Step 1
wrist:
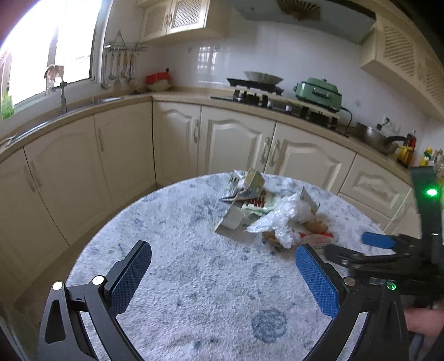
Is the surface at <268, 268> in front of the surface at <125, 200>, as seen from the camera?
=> yes
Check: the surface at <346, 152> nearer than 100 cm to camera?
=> yes
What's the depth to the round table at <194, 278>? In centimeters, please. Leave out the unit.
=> 17.8
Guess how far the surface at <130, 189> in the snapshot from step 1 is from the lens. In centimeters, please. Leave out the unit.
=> 113.1
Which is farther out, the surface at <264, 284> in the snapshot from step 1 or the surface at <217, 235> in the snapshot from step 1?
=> surface at <217, 235> in the snapshot from step 1
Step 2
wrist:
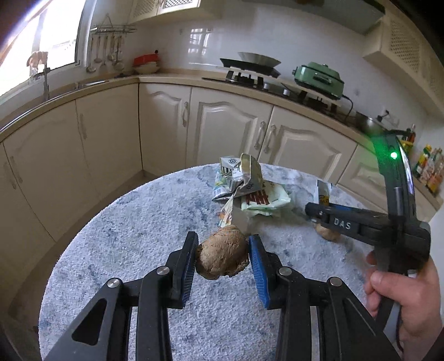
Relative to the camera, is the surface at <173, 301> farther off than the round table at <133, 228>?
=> no
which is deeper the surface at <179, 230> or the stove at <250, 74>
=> stove at <250, 74>
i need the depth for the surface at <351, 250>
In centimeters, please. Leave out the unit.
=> 18.7
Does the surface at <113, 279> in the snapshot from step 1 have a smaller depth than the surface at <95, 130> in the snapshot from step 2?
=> yes
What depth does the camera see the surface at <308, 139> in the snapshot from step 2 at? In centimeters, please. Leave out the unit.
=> 66.2
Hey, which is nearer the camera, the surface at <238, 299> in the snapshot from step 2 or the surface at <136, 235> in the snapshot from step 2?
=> surface at <238, 299> in the snapshot from step 2
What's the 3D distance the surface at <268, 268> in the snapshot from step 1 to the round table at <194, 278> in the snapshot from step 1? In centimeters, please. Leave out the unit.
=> 8.9
